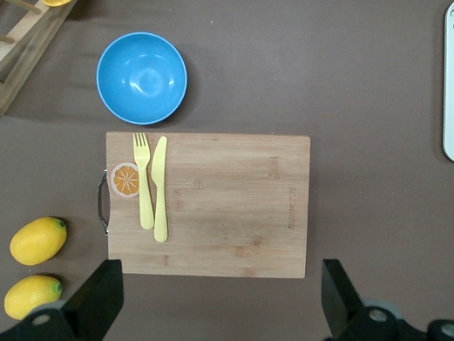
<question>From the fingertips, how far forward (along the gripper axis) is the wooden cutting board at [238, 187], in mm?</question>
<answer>384 mm.</answer>
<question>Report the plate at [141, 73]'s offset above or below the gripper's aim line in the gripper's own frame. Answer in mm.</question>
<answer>Up: 133 mm.</answer>
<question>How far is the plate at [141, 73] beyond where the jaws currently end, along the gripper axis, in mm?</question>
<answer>391 mm.</answer>
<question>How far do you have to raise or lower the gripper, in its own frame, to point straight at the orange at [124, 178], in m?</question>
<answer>Down: 0.036 m.</answer>
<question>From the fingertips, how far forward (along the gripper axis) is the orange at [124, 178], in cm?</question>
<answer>38.3 cm.</answer>
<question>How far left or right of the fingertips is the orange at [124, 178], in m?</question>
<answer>Left: 0.186 m.</answer>
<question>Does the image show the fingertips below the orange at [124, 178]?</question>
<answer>Yes.</answer>
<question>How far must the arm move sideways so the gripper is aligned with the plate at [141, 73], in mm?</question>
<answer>Left: 155 mm.</answer>
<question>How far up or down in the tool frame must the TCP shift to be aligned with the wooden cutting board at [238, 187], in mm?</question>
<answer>Down: 51 mm.</answer>
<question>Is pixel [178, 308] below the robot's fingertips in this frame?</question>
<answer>Yes.</answer>
